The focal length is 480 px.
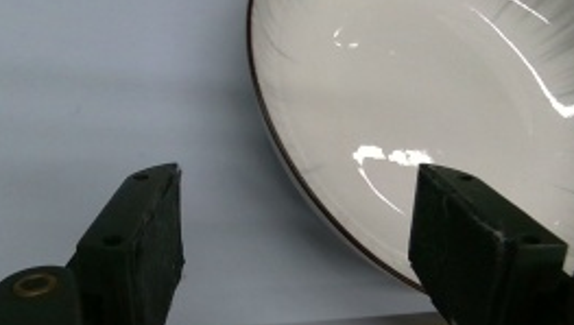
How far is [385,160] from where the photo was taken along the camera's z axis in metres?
0.191

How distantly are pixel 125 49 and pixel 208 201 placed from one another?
65 millimetres

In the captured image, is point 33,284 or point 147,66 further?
point 147,66

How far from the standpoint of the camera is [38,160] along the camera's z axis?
0.149m

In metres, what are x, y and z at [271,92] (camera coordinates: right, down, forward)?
(-0.006, -0.025, 0.174)

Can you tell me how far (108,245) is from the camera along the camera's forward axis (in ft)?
0.236

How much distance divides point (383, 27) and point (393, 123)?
47 millimetres

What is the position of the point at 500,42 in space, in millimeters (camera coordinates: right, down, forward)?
(103, -58, 238)

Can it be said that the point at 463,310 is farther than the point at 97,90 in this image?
No

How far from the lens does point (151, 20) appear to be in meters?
0.185

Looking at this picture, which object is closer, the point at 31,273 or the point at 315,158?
the point at 31,273

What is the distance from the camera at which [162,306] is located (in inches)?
3.37

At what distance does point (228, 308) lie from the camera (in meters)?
0.152

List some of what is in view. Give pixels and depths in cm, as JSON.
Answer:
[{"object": "plate", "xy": [483, 81], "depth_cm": 22.9}]

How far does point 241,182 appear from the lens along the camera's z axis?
0.561ft

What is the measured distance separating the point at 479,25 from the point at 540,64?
0.035 meters

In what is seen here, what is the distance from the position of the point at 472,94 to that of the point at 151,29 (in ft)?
0.472

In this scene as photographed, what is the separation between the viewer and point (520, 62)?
23.7cm
